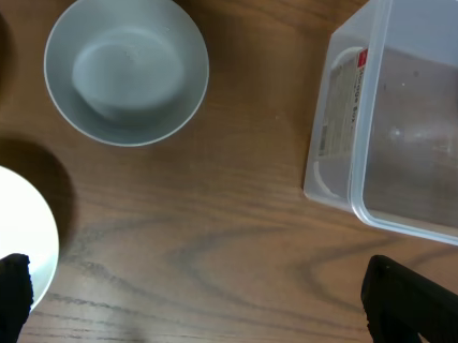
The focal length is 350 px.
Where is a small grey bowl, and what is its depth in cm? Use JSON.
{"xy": [127, 57], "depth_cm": 30.0}
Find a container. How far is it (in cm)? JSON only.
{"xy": [431, 181], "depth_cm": 33.9}
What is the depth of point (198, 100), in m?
0.27
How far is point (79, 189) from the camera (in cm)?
28.9
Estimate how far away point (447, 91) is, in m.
0.35
